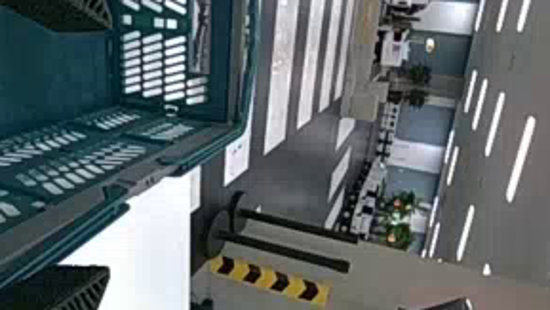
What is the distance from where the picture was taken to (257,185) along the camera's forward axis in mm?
3425

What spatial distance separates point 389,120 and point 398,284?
465.29 inches

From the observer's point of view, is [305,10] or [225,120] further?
[305,10]

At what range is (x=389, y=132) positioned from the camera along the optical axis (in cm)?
1403.0

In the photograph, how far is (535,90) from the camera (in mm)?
5853

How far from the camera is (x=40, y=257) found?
0.647ft

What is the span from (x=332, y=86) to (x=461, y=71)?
9.376 meters

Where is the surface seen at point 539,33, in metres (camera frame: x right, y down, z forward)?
(3.953, -1.827, 6.195)

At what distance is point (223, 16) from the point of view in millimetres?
378

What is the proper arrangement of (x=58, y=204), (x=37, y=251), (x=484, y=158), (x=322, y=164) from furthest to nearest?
(x=484, y=158), (x=322, y=164), (x=58, y=204), (x=37, y=251)

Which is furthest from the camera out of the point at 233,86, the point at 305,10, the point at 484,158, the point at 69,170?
the point at 484,158

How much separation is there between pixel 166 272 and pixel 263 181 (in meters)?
2.909

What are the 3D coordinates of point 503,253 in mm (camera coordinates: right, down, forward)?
(3173, 1378, 5810)

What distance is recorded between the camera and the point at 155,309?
0.633 meters

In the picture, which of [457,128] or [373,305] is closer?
[373,305]

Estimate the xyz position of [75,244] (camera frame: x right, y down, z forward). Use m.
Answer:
(-0.104, 0.047, 0.212)

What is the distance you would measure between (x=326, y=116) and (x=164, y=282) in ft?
16.879

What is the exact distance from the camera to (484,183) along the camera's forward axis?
308.99 inches

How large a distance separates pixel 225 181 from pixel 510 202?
16.228ft

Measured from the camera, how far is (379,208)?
11079 mm

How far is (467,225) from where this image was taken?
27.755 ft

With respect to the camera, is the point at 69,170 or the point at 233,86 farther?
the point at 233,86

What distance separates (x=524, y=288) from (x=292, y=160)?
2286mm
